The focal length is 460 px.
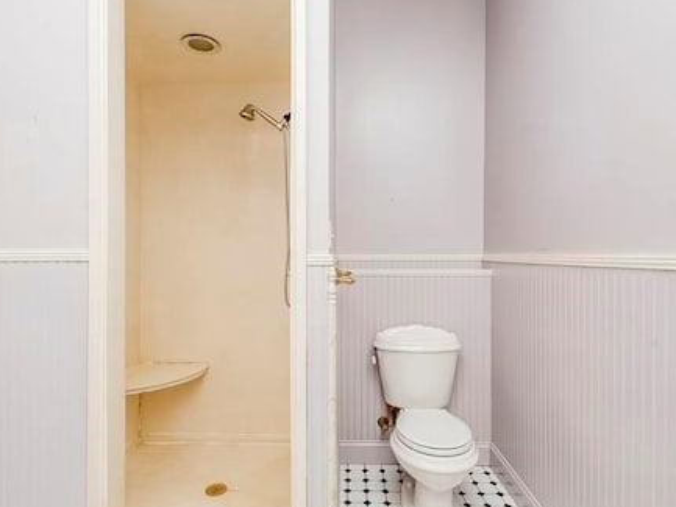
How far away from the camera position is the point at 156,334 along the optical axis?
259 cm

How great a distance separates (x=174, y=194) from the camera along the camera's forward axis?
8.52ft

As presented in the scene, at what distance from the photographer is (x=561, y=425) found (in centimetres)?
170

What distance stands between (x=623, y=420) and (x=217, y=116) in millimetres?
2296

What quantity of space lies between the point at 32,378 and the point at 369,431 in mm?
1573

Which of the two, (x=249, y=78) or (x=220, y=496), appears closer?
(x=220, y=496)

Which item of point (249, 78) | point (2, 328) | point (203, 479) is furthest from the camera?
point (249, 78)

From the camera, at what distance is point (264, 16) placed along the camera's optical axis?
6.27 feet

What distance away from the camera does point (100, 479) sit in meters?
1.46

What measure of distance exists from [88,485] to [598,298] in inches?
67.8

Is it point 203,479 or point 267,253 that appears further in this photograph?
point 267,253

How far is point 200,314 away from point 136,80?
137 cm

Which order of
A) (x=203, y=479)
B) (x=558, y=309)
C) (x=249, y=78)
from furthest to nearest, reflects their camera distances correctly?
(x=249, y=78), (x=203, y=479), (x=558, y=309)

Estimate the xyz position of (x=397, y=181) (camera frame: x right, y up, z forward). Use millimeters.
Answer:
(291, 368, 2411)

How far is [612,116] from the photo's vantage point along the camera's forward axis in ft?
4.64

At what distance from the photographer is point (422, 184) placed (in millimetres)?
2419

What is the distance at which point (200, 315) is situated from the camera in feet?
8.57

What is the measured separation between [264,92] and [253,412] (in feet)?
6.00

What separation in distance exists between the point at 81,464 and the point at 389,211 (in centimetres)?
173

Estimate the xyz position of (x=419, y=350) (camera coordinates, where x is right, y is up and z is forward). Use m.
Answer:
(0.36, -0.44, 2.17)

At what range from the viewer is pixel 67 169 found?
4.77ft

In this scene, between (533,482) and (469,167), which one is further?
(469,167)

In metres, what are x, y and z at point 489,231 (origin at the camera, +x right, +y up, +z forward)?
(0.73, 0.11, 2.37)
